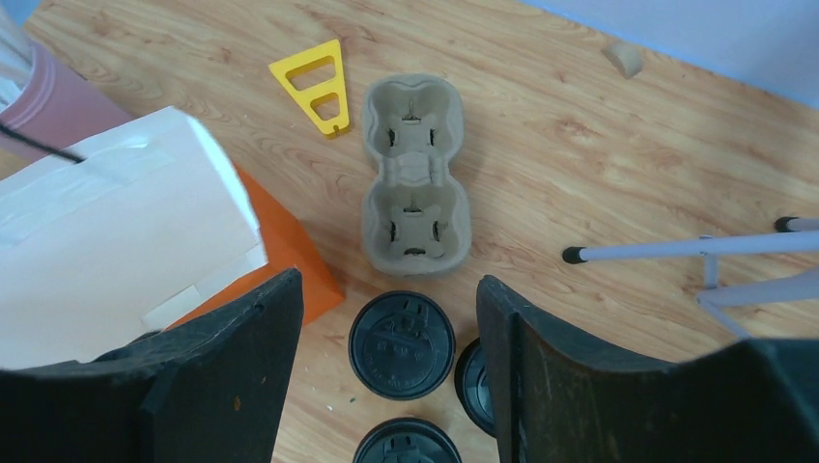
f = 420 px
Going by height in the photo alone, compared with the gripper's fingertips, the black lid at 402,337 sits lower.
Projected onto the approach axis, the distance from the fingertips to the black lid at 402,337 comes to 6.7 centimeters.
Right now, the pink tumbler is 43.5 centimeters from the gripper tips.
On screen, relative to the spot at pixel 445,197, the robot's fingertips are lower.
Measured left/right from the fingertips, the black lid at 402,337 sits 0.3 centimeters right.
